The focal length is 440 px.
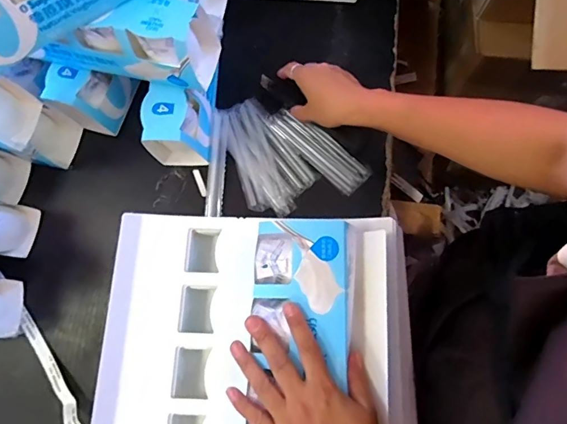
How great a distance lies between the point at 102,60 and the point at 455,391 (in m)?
0.50

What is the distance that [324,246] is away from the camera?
446 millimetres

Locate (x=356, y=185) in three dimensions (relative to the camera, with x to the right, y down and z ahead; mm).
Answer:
(95, -37, 559)

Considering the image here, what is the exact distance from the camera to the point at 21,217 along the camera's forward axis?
0.56 m

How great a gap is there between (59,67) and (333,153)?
35.6 cm

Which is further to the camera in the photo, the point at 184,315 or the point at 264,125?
the point at 264,125

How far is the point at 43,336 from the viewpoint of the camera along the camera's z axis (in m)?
0.56

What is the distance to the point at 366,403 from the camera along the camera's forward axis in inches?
16.16

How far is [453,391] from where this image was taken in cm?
43.3

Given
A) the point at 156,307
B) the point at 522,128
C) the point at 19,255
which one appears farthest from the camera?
the point at 19,255

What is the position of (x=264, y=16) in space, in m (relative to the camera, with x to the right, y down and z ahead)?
(-0.027, -0.290, 0.615)

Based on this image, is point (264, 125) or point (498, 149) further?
point (264, 125)

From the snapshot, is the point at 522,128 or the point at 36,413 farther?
the point at 36,413

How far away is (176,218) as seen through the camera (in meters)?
0.52

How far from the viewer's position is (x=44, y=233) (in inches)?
23.22

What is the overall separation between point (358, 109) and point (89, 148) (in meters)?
0.38

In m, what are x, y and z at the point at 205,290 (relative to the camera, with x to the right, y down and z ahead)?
(-0.088, 0.086, 0.515)

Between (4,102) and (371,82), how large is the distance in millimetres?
455

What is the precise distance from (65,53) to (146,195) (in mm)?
197

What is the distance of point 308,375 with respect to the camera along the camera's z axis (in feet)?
1.35

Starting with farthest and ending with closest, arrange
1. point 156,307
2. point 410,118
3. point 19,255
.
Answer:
point 19,255, point 156,307, point 410,118

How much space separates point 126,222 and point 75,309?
0.15m

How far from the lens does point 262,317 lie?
445mm
